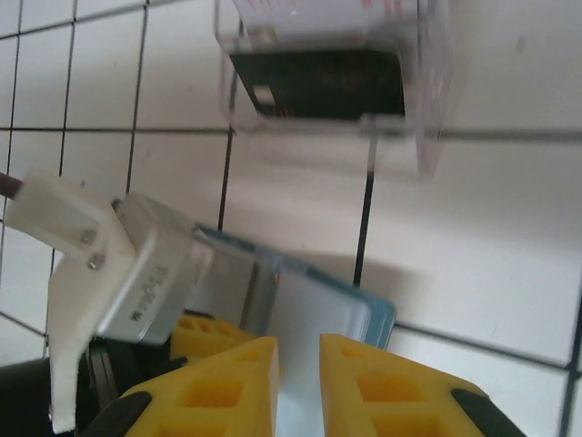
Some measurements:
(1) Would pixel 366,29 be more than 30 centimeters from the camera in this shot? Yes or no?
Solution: no
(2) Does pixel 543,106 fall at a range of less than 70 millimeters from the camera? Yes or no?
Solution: no
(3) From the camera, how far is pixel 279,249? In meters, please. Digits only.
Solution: 0.223
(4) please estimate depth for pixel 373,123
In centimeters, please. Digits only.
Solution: 18.0
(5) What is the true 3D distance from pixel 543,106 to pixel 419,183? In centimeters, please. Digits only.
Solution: 6.2
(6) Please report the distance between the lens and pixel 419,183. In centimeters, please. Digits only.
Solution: 18.3
